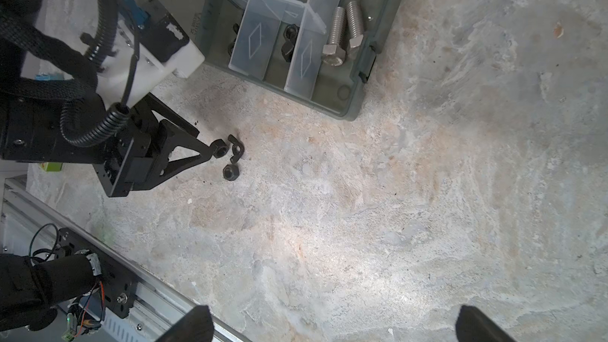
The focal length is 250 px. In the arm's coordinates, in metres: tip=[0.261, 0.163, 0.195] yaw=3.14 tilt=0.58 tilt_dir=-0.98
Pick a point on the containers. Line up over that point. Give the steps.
Containers: at (359, 97)
Where the gripper would land: (390, 227)
Error right in the picture ≈ -0.025 m
Error up in the picture ≈ 0.123 m
Picture right, in the arm's axes = (cos(yaw), sin(yaw)) = (cos(3.14), sin(3.14)) = (-1.000, 0.002)
Picture up, in the arm's axes = (-sin(yaw), cos(yaw)) = (-0.002, -1.000)
Move = error right * picture right + error up * picture up = -0.025 * (-1.000, 0.002) + 0.123 * (-0.002, -1.000) = (0.025, -0.123) m
New position = tip + move = (0.261, 0.163) + (0.025, -0.123) = (0.286, 0.040) m
Distance to move = sqrt(0.025^2 + (-0.123)^2) = 0.126 m
Lined up before moving (within 0.02 m)? 0.126 >= 0.02, so no
